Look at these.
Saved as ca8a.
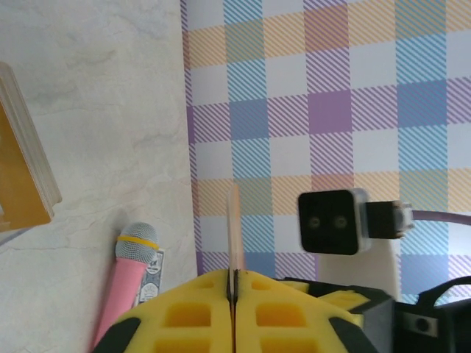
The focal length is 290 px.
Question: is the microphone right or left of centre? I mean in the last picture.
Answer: left

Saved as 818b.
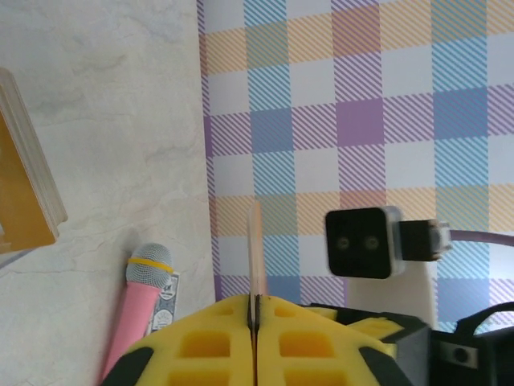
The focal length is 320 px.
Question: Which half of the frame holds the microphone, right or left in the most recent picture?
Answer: left

